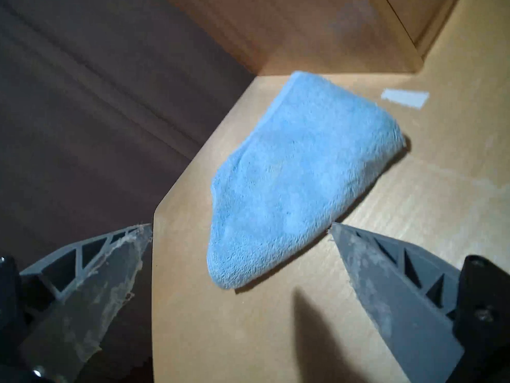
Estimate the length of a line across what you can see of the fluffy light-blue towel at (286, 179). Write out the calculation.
Physical span ≈ 19.4 cm
Edge pixels: (208, 268), (360, 97)
Span in pixels = √((360 − 208)² + (268 − 97)²) = 229 px
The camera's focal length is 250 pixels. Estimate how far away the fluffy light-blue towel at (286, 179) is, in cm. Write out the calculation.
Depth = focal length × physical span ÷ span in pixels = 250 × 19.4 ÷ 229 = 21.2 cm
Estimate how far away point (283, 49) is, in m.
0.324
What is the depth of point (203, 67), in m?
0.994
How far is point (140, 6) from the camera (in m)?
0.876
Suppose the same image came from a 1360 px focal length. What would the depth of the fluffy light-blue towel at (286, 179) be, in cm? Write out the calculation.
Depth = focal length × physical span ÷ span in pixels = 1360 × 19.4 ÷ 229 = 115.2 cm
